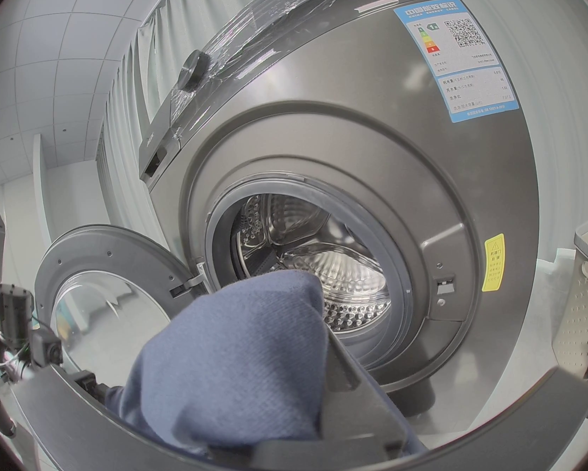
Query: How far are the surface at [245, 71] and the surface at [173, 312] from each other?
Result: Best guess: 40 cm.
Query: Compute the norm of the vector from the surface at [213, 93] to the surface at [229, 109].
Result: Around 4 cm, point to point.
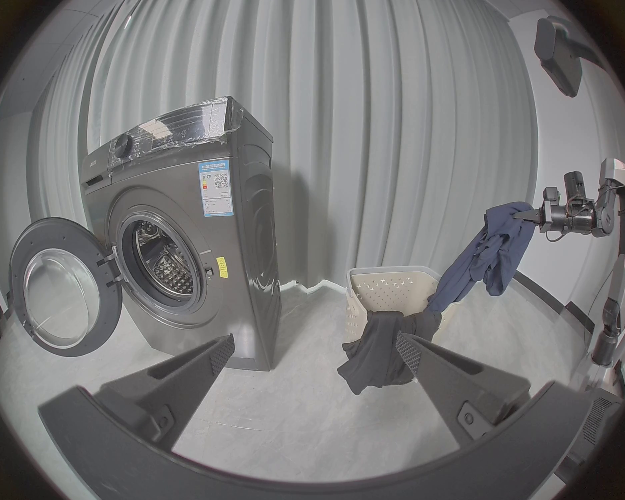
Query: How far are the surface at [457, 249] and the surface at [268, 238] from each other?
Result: Best guess: 125 cm.
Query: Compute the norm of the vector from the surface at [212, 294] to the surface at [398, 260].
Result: Around 104 cm, point to point.
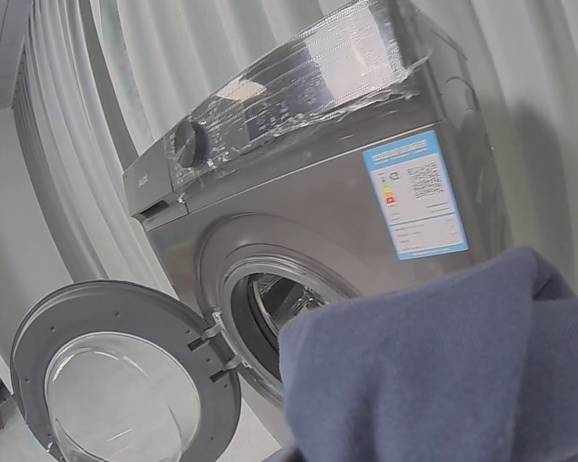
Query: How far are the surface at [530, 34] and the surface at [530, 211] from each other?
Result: Best guess: 46 cm.
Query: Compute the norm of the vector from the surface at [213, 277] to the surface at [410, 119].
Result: Around 42 cm, point to point.
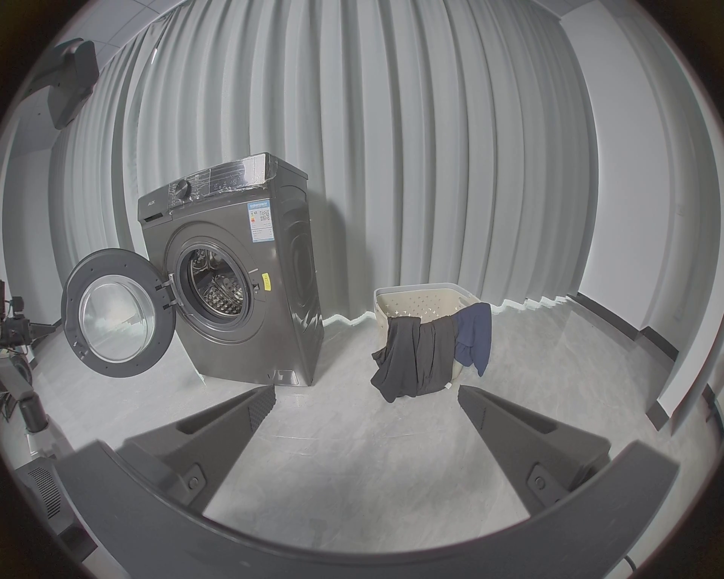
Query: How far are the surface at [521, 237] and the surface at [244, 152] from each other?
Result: Best guess: 179 cm.
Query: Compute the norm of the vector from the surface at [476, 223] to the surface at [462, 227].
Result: Around 9 cm, point to point.
